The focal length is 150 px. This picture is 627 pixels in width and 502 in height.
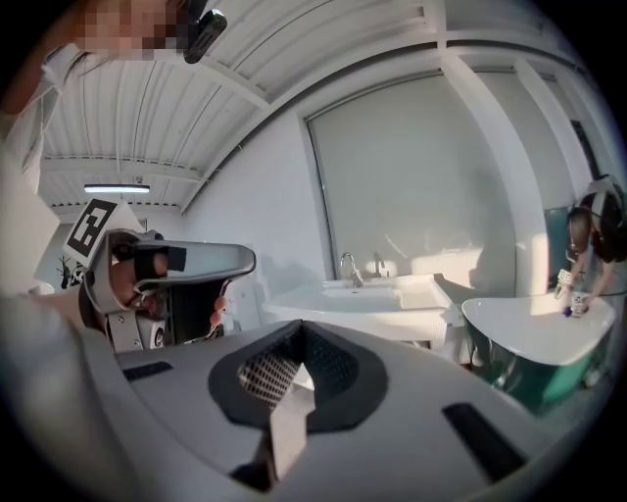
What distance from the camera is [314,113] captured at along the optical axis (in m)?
1.19

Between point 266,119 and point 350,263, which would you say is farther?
point 266,119

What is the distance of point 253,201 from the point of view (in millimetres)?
1547

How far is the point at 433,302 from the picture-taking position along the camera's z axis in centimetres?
52.3

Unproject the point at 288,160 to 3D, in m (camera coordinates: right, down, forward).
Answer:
(-0.211, -0.851, 1.250)

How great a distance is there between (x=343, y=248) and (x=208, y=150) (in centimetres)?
228.3

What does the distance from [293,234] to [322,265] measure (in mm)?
376

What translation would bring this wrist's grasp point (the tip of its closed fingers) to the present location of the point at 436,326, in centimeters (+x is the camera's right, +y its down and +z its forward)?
(46.4, 22.0, 30.3)

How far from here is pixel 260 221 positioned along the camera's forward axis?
1.50 m

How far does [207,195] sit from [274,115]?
5.969 feet

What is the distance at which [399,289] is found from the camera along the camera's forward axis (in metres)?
0.78

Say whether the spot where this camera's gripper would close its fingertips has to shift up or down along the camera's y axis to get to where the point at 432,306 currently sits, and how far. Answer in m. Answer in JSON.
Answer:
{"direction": "down", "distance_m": 0.176}

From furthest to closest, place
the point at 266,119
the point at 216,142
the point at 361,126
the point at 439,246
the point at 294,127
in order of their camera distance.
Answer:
the point at 216,142 > the point at 266,119 > the point at 294,127 > the point at 361,126 > the point at 439,246

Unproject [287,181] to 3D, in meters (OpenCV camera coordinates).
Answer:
(-0.215, -0.635, 1.272)

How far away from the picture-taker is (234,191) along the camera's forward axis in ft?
5.73

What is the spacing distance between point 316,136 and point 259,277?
62.75 inches

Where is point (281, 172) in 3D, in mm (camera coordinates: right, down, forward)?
(-281, -756, 1301)

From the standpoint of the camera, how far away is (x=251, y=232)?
1596 mm

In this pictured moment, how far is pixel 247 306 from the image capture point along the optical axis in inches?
59.30

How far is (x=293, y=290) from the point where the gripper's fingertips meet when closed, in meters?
1.06

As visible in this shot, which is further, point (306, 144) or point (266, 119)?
point (266, 119)

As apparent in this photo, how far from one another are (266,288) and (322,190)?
1.14 m

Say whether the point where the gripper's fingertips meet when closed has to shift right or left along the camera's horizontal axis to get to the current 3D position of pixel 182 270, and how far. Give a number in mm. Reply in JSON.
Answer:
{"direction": "left", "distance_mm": 94}

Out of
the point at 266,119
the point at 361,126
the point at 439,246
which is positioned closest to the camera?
the point at 439,246

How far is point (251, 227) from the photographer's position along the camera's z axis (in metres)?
1.59

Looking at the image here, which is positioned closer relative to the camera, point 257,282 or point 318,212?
point 318,212

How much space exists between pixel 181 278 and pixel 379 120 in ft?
5.10
